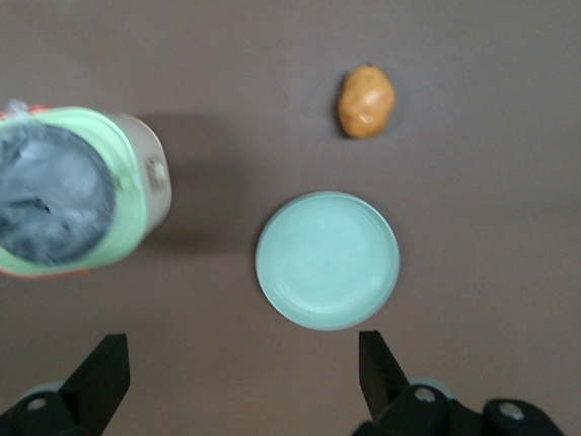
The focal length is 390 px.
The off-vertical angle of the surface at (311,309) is 75°.
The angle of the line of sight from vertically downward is 13°.
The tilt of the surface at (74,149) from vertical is 84°.
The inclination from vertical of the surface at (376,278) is 73°.
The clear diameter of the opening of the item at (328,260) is 187 millimeters.
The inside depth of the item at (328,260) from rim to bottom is 13 millimeters.
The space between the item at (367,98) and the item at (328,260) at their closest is 78 millimeters.
